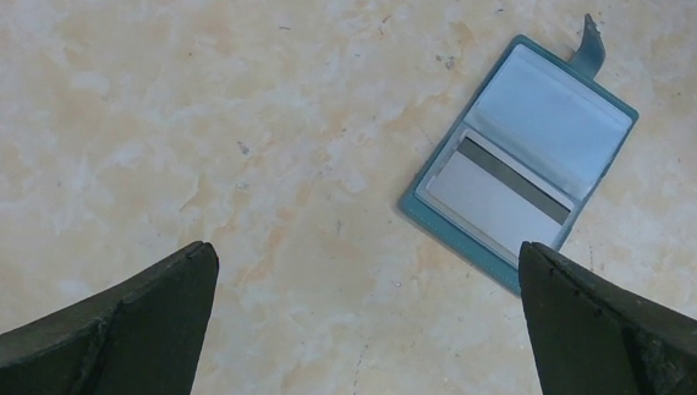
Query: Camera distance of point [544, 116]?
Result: 0.355 m.
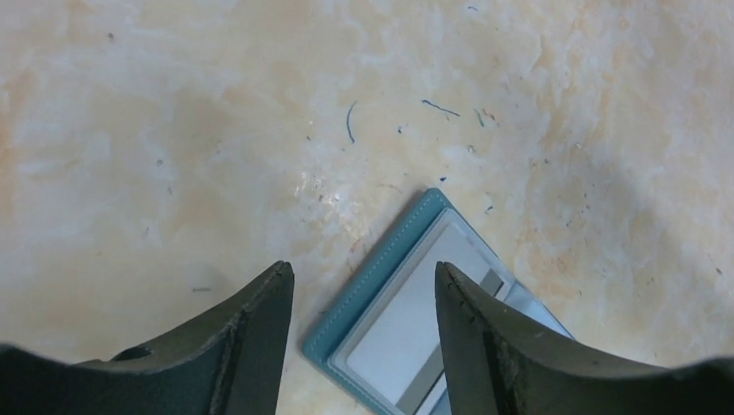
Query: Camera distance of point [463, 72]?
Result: 0.244 m.
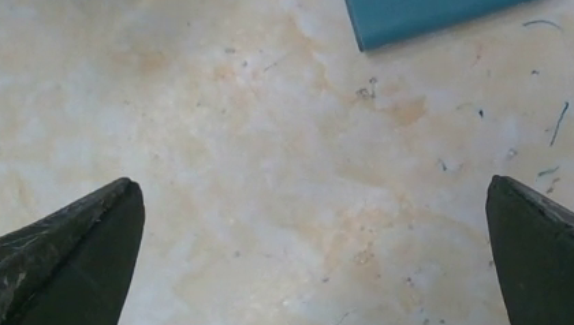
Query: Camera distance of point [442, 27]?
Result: 0.315 m.
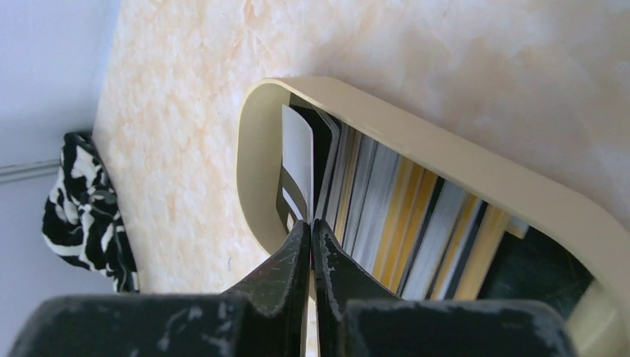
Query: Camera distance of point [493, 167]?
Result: 0.118 m.
